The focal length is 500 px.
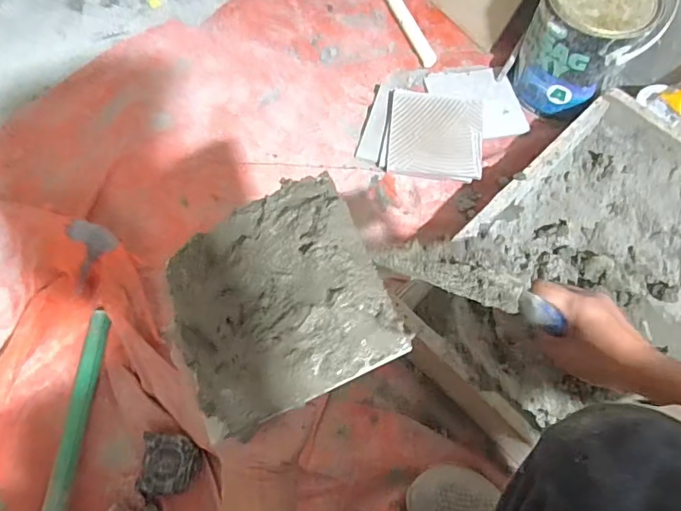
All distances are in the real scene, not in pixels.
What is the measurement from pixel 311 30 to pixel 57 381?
2.370ft

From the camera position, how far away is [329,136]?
831mm

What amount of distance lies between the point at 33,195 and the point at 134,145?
171 millimetres

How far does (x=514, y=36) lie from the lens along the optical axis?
0.866 metres

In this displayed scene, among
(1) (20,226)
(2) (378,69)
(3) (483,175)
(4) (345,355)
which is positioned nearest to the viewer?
(4) (345,355)

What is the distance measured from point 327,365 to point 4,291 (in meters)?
0.609

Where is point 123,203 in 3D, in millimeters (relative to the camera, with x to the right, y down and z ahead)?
(-337, -81, 776)

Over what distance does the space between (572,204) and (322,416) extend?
487mm

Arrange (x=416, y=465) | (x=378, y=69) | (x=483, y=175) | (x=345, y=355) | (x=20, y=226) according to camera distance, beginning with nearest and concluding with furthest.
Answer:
(x=345, y=355)
(x=416, y=465)
(x=20, y=226)
(x=483, y=175)
(x=378, y=69)

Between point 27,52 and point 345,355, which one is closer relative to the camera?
point 345,355

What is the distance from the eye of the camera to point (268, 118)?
841 mm

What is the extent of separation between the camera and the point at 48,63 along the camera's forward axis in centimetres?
89.4

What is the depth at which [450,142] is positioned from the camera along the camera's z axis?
0.787m

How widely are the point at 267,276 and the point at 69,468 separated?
1.476ft

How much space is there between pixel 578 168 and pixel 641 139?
99 mm

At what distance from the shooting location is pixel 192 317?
0.354m

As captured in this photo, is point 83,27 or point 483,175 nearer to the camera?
point 483,175

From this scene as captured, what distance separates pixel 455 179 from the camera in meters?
0.780

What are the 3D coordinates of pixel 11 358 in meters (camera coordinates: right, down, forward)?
(-0.407, 0.127, 0.617)

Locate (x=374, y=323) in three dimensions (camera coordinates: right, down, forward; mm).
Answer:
(22, 43, 314)

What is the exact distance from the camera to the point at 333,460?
2.092ft

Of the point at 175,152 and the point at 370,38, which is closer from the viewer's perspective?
the point at 175,152

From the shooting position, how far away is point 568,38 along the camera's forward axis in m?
0.705
